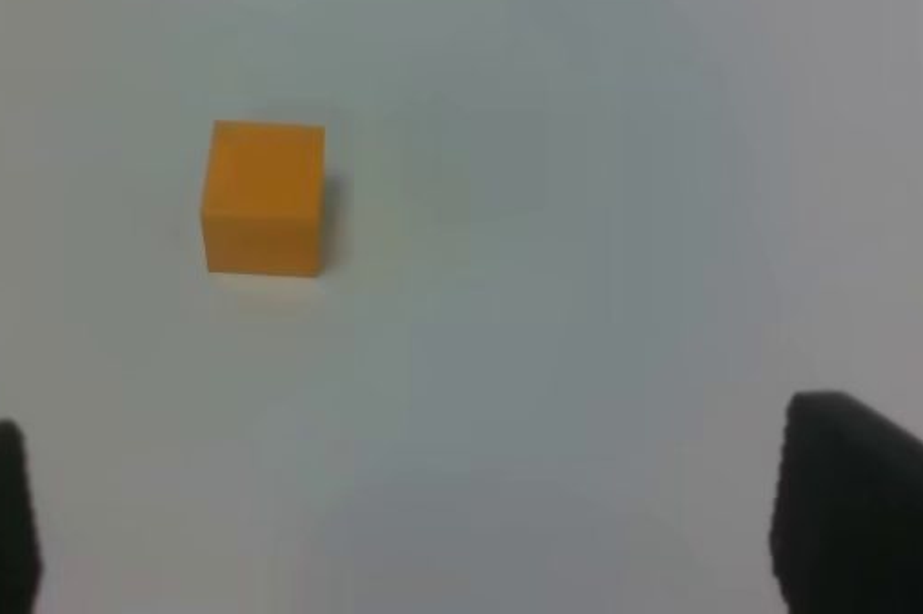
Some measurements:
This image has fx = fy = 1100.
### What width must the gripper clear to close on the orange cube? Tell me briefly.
Around 0.041 meters, I'd say.

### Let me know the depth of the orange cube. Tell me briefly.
0.378 meters from the camera.

